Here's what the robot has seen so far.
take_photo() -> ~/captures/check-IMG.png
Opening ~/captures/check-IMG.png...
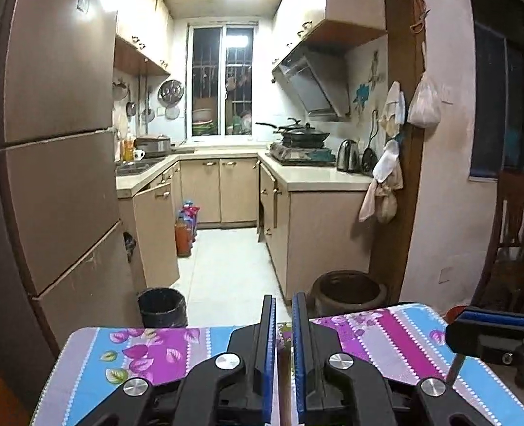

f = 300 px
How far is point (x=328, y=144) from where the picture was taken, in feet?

7.3 feet.

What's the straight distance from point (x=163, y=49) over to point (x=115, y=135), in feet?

3.2 feet.

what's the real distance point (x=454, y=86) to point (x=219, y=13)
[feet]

8.5 feet.

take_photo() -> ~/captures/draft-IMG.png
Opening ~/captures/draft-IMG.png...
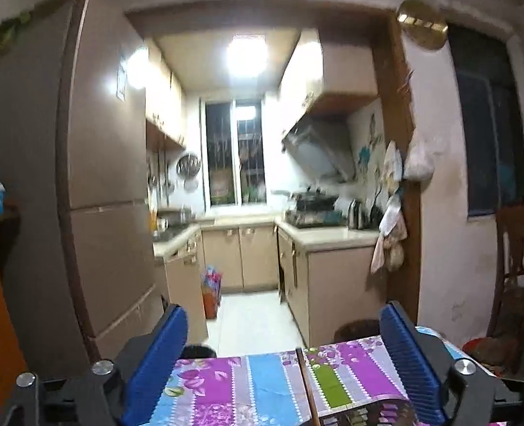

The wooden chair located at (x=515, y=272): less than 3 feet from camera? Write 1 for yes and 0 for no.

0

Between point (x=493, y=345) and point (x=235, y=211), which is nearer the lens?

Point (x=493, y=345).

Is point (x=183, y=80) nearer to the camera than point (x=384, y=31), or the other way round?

Point (x=384, y=31).

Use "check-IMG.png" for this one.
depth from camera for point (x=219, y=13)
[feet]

8.9 feet.

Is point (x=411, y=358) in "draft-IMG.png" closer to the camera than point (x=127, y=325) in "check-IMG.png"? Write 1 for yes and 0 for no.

1

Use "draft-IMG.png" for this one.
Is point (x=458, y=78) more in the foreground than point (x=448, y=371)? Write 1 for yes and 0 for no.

0

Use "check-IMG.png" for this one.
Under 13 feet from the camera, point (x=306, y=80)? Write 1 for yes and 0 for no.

1

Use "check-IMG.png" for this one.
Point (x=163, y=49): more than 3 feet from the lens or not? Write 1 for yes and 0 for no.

1

